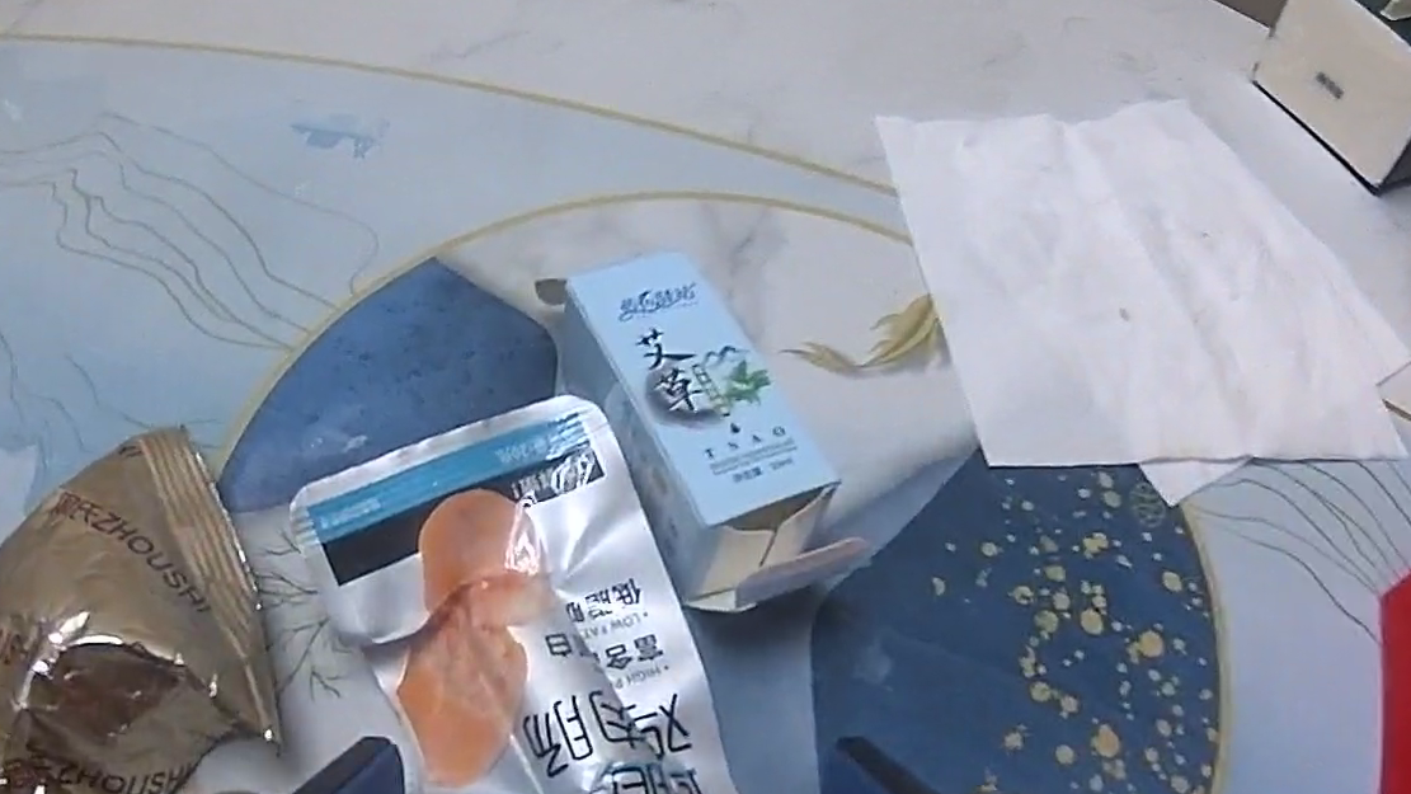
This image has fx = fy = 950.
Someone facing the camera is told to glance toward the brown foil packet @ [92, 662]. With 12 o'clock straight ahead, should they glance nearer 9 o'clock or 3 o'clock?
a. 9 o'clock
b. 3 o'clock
b. 3 o'clock
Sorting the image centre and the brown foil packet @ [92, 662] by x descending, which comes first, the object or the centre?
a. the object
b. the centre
b. the centre
